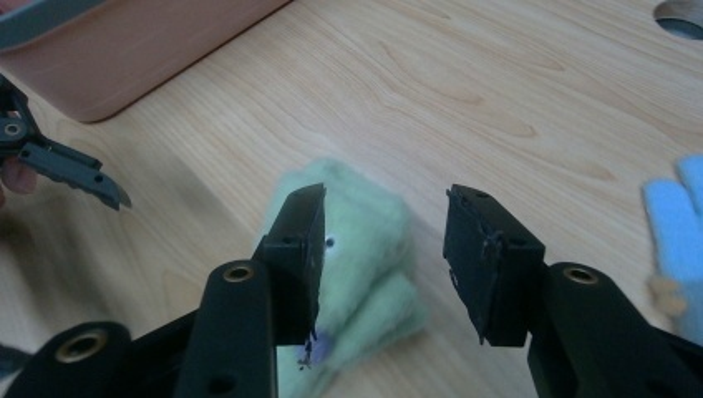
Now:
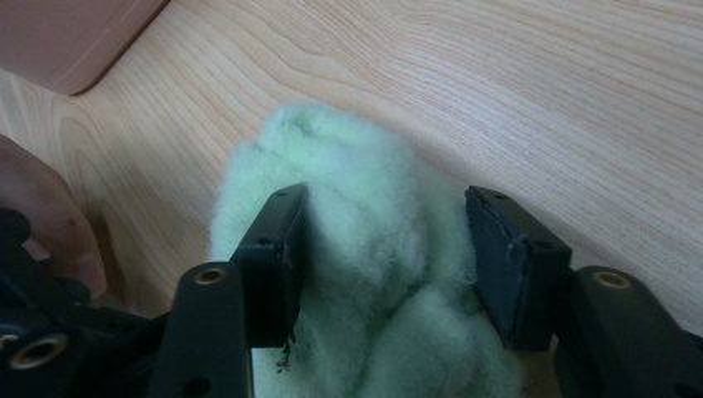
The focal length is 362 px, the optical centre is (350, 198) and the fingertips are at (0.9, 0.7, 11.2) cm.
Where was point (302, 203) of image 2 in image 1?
[320, 203]
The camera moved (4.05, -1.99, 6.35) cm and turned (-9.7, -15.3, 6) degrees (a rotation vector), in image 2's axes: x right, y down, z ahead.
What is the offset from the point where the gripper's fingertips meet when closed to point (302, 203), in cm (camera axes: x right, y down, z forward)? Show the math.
In image 1: (320, 203)
Lens distortion: small
Corrected for the turn = (320, 203) rotated by (9.7, 15.3, -6) degrees = (415, 139)
Shift in x = 415 − 302 = 113 px
Pixels from centre = 415 − 350 = 65 px
Depth = (focal length × move right − pixels from centre × move ahead) ÷ shift = (362 × 4.05 − 65 × 6.35) ÷ 113 = (1466.1 − 412.75) ÷ 113 = 1053.35 ÷ 113 = 9.3 cm
Right of the camera = (x − centre x) × depth ÷ focal length = (302 − 350) × 9.3 ÷ 362 = -1.2 cm
Down from the camera = (y − centre y) × depth ÷ focal length = (203 − 198) × 9.3 ÷ 362 = 0.1 cm
From the fingertips = (right, down, depth) − fingertips = (-1.2, 0.1, 9.3) − (0.9, 0.7, 11.2) = (-2.1, -0.6, -1.9) cm
Between the fingers? maybe
